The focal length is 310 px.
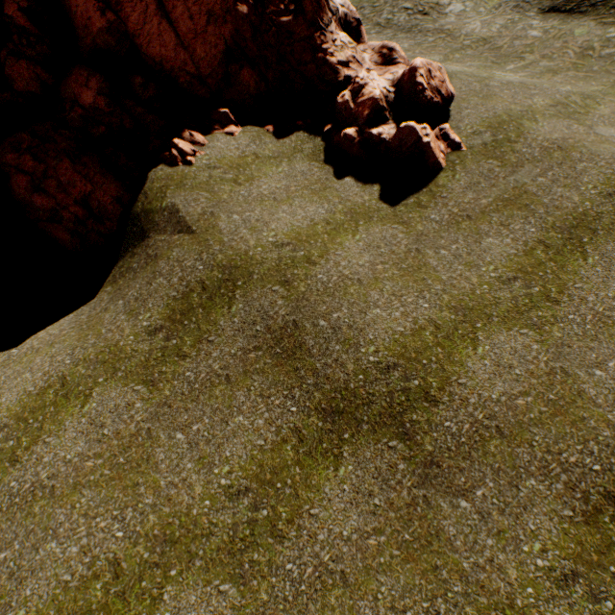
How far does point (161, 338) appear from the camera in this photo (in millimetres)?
5840

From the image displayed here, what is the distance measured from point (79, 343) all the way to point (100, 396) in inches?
55.9

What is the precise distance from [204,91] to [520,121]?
27.9 feet

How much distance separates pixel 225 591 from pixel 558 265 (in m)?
7.69

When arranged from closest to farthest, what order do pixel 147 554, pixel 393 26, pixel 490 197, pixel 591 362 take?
1. pixel 147 554
2. pixel 591 362
3. pixel 490 197
4. pixel 393 26

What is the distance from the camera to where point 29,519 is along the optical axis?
4.54 meters

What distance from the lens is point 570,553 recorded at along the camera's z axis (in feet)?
13.1

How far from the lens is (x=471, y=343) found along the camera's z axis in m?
5.25

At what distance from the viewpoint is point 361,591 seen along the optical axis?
13.2ft

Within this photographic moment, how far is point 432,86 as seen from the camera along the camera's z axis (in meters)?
7.53

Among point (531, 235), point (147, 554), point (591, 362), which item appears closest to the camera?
point (147, 554)

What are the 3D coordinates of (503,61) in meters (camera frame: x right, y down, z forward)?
(11.68, -14.66, 18.36)

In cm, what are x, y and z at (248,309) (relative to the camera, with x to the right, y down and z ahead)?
(-112, 5, 582)

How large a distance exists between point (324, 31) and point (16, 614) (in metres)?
13.4

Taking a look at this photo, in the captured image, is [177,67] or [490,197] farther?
[177,67]

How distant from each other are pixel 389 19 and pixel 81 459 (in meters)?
35.0

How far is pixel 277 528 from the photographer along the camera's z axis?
4398mm

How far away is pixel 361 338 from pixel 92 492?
190 inches

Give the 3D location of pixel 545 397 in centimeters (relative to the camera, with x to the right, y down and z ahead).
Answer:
(366, 138, 473)

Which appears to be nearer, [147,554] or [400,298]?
[147,554]

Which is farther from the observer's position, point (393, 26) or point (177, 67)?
point (393, 26)

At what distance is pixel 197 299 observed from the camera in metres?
6.02

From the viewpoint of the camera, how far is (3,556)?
4.37 meters
